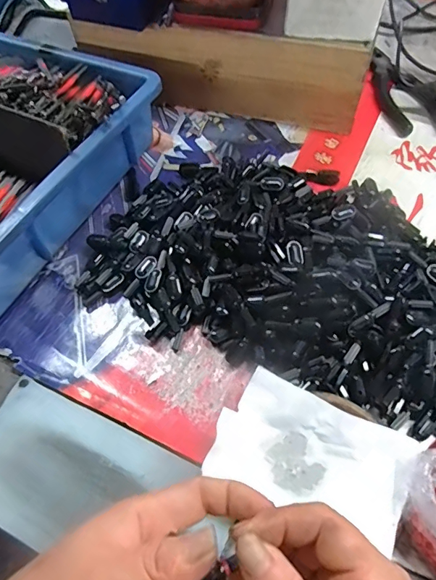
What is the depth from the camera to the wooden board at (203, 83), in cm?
49.9
